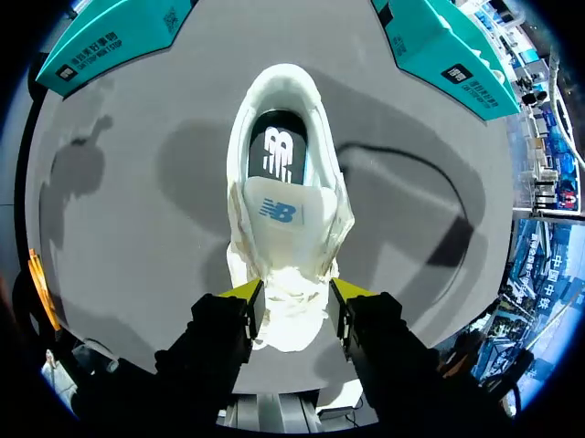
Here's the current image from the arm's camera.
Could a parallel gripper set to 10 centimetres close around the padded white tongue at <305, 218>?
yep
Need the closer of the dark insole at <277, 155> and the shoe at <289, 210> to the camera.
The shoe is nearer the lens.
